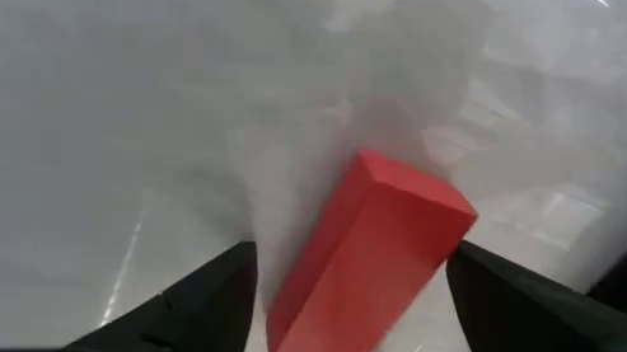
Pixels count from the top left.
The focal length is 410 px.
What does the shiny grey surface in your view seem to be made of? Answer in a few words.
Possibly metal or glossy plastic

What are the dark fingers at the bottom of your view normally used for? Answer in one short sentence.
They are used for gripping and holding objects.

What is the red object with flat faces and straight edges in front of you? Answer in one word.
Block

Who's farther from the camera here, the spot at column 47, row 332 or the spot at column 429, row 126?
The spot at column 47, row 332

